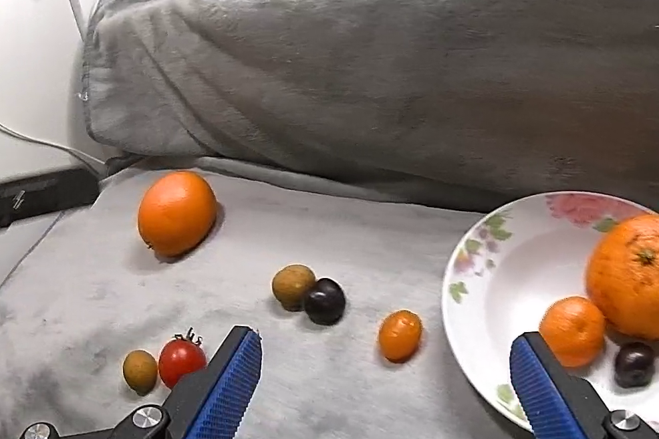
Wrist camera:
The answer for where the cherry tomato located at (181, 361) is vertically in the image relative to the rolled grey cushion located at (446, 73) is down.
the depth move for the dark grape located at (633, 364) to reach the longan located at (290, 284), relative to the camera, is farther
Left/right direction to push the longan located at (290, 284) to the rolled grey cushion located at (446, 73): right.
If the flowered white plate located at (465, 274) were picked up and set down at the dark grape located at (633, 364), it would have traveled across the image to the right.
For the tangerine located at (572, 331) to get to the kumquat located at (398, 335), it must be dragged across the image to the left.
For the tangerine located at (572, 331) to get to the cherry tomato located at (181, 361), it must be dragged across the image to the left.
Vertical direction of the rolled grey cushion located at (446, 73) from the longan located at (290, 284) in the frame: up
